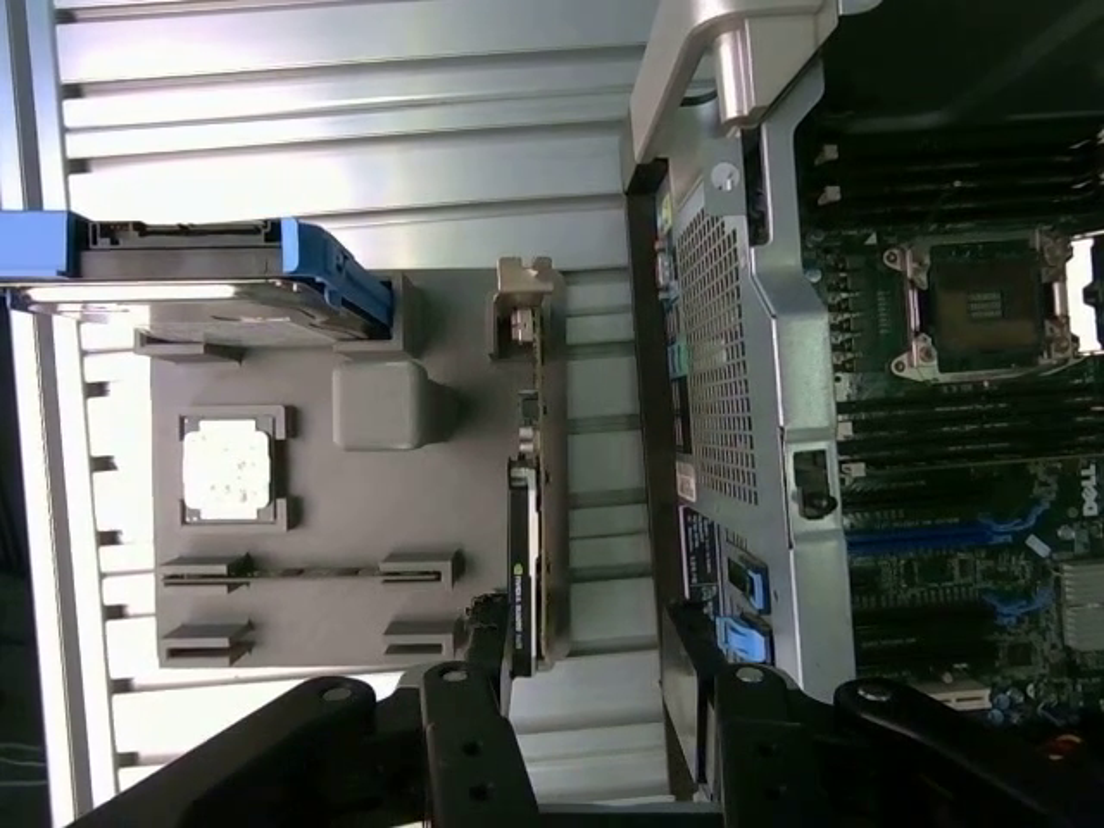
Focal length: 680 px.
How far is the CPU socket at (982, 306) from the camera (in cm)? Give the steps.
Physical size: about 8.1 cm
Edge pixels: (906, 311), (1066, 301)
Size in the image = sqrt((1066 - 906)^2 + (311 - 301)^2) = 160 px
Distance = focal length * physical size / size in the image = 680 * 8.1 / 160 = 34.4 cm
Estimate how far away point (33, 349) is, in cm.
35.9
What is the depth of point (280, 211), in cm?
36.3
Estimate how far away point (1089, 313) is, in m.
0.34
